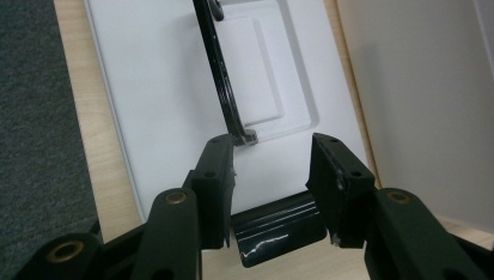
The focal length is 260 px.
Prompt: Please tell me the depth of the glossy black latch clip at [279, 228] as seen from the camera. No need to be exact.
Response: 17 centimeters

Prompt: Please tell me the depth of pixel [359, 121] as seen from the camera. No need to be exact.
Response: 23 centimeters

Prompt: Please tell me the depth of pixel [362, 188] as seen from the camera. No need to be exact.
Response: 7 centimeters

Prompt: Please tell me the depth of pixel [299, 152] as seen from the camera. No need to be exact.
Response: 20 centimeters

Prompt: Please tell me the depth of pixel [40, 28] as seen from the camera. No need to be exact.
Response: 78 centimeters

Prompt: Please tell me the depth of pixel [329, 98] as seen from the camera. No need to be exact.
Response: 21 centimeters

